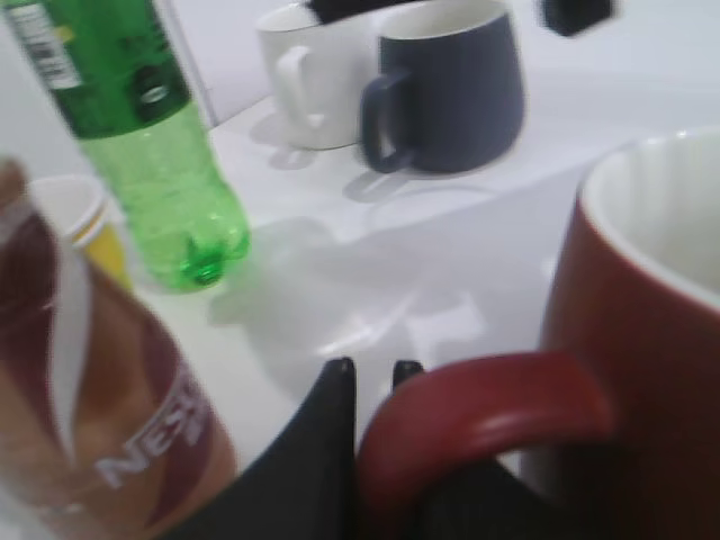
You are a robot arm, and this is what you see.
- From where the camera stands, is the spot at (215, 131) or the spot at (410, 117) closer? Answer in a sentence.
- The nearer to the camera, of the spot at (215, 131) and the spot at (410, 117), is the spot at (410, 117).
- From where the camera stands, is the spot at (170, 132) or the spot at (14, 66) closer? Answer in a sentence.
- The nearer to the camera, of the spot at (170, 132) and the spot at (14, 66), is the spot at (170, 132).
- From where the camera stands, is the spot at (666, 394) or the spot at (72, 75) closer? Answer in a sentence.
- The nearer to the camera, of the spot at (666, 394) and the spot at (72, 75), is the spot at (666, 394).
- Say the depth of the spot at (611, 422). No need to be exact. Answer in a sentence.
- Looking through the camera, the spot at (611, 422) is about 7 centimeters away.
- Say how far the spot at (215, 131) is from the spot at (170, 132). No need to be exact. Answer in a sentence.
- The spot at (215, 131) and the spot at (170, 132) sit about 25 centimeters from each other.
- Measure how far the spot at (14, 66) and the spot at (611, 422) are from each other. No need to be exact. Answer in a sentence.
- Taking depth into account, the spot at (14, 66) and the spot at (611, 422) are 43 centimeters apart.
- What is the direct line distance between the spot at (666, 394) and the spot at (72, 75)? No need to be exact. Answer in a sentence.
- The distance of the spot at (666, 394) from the spot at (72, 75) is about 24 centimeters.
